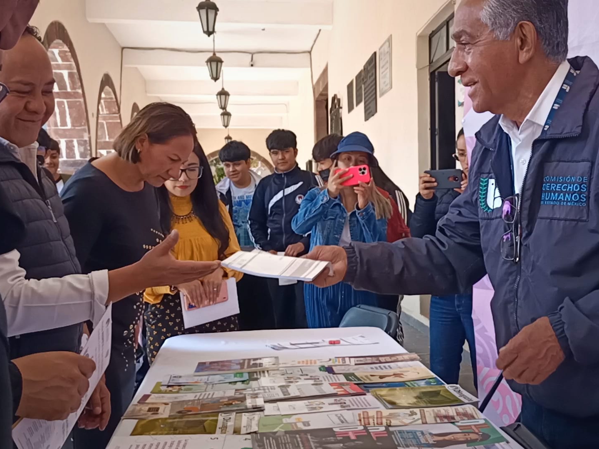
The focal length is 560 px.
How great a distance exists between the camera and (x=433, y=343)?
10.1ft

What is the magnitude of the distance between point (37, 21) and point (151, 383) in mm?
5091

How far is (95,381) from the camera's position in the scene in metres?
1.20

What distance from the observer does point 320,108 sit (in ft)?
36.5

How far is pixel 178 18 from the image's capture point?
8095 millimetres

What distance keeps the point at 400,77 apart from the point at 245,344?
12.7 ft

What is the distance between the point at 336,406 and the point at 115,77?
9984 mm

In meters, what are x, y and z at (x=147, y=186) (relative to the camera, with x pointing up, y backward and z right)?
(0.14, -2.05, -0.55)

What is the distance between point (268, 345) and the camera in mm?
1875

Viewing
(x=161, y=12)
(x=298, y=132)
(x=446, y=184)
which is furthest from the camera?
(x=298, y=132)

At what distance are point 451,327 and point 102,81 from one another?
7.73m

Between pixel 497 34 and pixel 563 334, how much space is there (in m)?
0.70

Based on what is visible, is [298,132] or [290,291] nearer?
[290,291]

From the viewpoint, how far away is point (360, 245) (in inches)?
63.3

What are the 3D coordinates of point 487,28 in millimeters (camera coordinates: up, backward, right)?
(464, -1306, 444)

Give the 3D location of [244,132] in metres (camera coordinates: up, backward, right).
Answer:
(3.14, -19.35, -1.88)

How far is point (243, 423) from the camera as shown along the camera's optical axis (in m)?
1.16

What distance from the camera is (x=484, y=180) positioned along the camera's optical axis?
140 centimetres

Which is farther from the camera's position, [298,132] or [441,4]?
[298,132]

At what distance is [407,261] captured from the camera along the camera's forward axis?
1577 millimetres

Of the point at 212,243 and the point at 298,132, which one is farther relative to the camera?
the point at 298,132

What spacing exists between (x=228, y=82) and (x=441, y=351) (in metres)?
11.2

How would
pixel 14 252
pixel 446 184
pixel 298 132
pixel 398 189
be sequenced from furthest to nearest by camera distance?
pixel 298 132
pixel 398 189
pixel 446 184
pixel 14 252
